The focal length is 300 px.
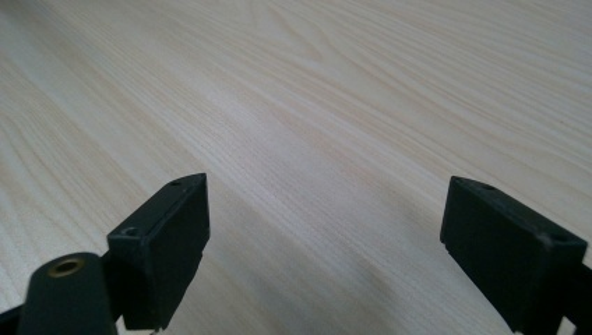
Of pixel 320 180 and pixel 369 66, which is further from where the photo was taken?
pixel 369 66

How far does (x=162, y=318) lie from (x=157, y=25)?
19.8 centimetres

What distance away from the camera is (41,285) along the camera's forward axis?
5.5 centimetres

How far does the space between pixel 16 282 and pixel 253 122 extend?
0.118m

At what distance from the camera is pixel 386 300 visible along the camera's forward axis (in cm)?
12.0

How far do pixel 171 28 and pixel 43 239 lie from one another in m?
0.148

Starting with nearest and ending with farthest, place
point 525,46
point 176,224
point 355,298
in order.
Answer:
1. point 176,224
2. point 355,298
3. point 525,46

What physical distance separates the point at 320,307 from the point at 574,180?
0.488ft

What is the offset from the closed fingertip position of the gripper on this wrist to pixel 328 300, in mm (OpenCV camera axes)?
(4, 46, 6)

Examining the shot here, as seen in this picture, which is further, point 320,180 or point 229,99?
point 229,99

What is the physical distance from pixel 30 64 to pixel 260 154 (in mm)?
150

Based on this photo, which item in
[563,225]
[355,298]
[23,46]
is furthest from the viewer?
[23,46]

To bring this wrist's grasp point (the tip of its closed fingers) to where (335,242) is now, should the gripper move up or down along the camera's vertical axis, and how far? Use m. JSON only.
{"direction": "down", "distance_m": 0.026}

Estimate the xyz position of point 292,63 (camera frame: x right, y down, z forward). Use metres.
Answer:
(-0.002, -0.065, 0.191)

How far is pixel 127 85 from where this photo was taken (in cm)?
17.3

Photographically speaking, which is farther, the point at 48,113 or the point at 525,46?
the point at 525,46

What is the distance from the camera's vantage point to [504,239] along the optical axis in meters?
0.070

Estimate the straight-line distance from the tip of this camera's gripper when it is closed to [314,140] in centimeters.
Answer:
5.2

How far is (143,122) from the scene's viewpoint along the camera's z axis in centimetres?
16.0

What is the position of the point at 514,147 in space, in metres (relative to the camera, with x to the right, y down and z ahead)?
(0.121, -0.011, 0.166)

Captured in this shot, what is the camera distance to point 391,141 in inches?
6.41

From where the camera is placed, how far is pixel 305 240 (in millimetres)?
131

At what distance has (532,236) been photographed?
0.207 ft

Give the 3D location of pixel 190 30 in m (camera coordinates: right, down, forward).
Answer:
(-0.071, -0.092, 0.203)

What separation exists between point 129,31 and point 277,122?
0.124 meters

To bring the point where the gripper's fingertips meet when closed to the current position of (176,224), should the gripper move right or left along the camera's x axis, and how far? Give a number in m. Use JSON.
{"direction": "left", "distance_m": 0.038}

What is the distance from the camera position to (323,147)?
158mm
